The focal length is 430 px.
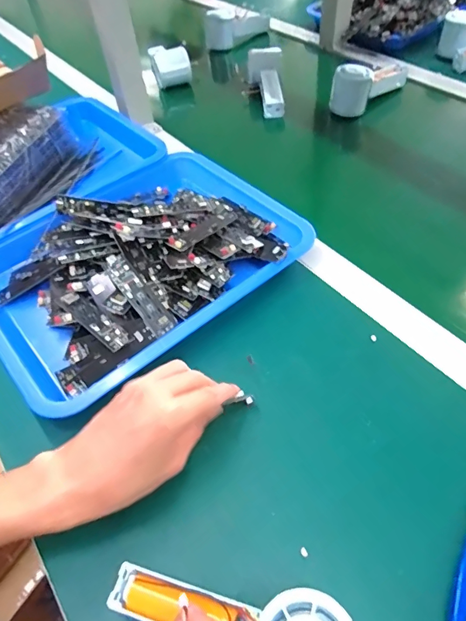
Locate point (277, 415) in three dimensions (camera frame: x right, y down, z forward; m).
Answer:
(0.039, 0.093, 0.378)

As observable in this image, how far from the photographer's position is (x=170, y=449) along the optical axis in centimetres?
30.4

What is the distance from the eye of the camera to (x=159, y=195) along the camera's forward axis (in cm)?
57.9

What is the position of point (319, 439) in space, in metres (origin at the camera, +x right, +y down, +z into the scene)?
(0.073, 0.109, 0.364)

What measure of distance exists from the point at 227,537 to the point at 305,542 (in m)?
0.06

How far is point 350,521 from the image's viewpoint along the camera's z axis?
0.32 metres

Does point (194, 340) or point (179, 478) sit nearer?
point (179, 478)

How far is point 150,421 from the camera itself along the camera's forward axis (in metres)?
0.29

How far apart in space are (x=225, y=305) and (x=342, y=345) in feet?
0.39

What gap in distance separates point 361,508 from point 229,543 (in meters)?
0.10

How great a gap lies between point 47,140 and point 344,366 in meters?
0.49

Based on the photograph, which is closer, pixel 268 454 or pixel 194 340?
pixel 268 454

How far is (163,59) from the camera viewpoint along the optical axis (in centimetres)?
76.3

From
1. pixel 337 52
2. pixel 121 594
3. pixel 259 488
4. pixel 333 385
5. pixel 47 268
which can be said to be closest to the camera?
pixel 121 594

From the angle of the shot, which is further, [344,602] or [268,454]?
[268,454]

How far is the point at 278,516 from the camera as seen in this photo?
1.096 ft

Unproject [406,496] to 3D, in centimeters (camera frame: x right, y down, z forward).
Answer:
(13.1, 14.0, 32.4)

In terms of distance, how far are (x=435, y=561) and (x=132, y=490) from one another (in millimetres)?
211

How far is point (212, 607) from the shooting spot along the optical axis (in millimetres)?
261

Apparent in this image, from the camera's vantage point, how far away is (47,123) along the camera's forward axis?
585mm

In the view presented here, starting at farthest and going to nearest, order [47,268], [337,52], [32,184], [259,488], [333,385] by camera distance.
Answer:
[337,52] → [32,184] → [47,268] → [333,385] → [259,488]

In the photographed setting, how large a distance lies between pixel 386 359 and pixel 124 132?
56.5cm

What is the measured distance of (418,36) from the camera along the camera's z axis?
2.605ft
